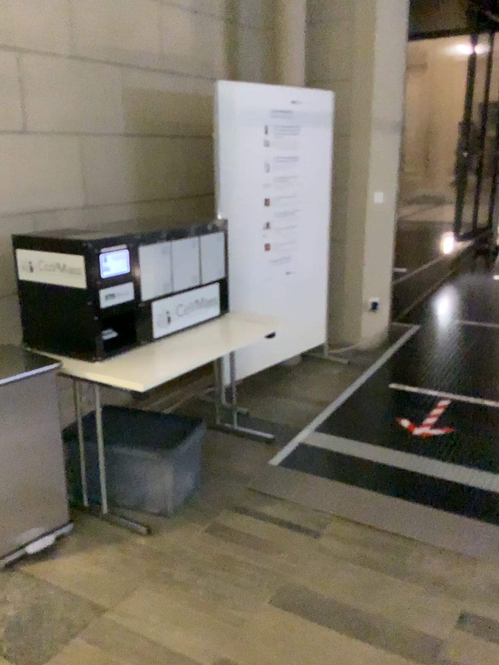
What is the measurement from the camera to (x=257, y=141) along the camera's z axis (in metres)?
3.94

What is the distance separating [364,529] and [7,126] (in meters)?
2.53

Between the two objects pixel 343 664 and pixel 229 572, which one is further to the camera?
pixel 229 572

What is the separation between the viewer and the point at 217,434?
3.68 meters

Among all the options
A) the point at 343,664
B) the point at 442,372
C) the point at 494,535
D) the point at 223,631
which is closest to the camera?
the point at 343,664

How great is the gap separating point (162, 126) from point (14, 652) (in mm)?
3188

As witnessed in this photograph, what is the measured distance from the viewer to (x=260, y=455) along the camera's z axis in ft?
11.2

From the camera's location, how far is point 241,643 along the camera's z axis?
209cm

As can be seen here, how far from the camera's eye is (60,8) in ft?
10.8

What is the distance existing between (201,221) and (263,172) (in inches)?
26.7

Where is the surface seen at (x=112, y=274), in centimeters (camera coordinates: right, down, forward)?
(-58, -25, 269)

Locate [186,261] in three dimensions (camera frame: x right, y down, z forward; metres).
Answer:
(-0.31, -0.35, 3.14)

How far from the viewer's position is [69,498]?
117 inches

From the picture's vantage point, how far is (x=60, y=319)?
9.03 ft

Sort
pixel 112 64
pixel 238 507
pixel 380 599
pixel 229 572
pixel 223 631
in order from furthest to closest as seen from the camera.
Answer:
pixel 112 64 > pixel 238 507 > pixel 229 572 > pixel 380 599 > pixel 223 631

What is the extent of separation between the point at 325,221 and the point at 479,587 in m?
2.95

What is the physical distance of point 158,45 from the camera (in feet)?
13.2

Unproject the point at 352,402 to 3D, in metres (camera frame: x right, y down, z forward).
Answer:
(0.63, 0.43, 3.93)

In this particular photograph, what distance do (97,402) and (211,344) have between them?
2.16 ft

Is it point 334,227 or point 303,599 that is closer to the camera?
point 303,599

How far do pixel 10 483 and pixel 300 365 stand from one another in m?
2.66

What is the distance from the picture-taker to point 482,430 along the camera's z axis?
137 inches

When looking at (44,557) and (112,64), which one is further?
(112,64)
